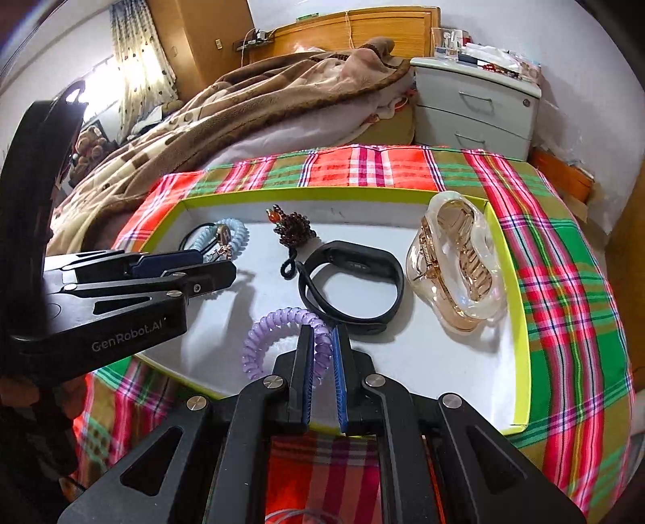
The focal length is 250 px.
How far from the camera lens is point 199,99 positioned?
35.44 inches

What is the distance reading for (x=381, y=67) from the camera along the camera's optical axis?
559 mm

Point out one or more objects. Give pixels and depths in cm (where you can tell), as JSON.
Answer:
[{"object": "black wristband", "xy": [351, 282], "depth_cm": 16.1}, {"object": "purple spiral hair tie", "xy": [258, 336]}, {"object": "dark beaded bracelet", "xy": [292, 228]}, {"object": "plaid cloth", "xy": [564, 282]}]

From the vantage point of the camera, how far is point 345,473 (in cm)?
9.3

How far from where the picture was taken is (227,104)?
75.3cm

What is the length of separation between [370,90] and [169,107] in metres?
2.122

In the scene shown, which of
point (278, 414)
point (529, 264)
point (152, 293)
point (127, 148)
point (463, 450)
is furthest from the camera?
point (127, 148)

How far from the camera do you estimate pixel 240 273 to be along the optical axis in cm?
18.2

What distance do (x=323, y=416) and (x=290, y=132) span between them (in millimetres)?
513

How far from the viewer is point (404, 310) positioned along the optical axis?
142 mm

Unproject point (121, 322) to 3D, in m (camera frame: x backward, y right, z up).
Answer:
(-0.065, -0.070, -0.018)

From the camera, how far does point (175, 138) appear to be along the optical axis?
613mm

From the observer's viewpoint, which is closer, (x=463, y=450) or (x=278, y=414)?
(x=463, y=450)

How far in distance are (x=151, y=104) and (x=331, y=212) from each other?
2608 mm

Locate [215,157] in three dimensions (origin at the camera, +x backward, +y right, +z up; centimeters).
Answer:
(-42.3, -20.7, 22.3)

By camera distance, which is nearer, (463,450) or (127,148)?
(463,450)

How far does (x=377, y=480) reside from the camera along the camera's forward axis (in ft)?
0.289

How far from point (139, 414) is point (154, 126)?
2.339 meters
